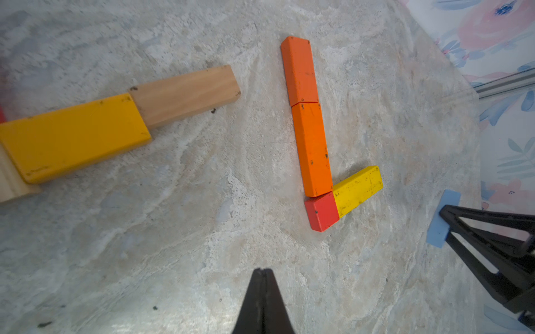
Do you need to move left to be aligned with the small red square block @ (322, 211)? No
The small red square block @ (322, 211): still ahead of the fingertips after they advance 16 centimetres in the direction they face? No
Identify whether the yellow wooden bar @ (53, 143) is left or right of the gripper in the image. left
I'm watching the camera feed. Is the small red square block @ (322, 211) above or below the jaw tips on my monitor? Above
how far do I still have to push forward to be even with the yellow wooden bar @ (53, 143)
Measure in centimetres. 3.2
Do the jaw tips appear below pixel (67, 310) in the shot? No
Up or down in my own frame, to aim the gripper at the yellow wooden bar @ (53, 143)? up
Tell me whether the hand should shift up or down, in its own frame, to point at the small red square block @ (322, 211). down
